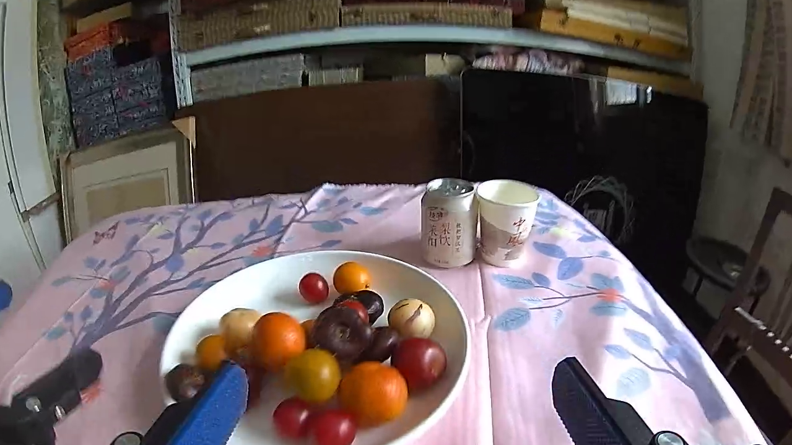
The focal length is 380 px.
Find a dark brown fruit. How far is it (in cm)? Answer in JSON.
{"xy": [342, 332], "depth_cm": 27.1}
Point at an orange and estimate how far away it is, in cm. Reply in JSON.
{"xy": [280, 337], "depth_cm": 25.5}
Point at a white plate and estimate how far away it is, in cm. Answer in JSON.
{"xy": [266, 287], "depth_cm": 37.9}
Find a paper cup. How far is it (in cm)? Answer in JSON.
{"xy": [507, 203], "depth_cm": 38.6}
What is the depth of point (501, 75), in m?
0.996
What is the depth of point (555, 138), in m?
1.068
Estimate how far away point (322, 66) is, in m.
1.162
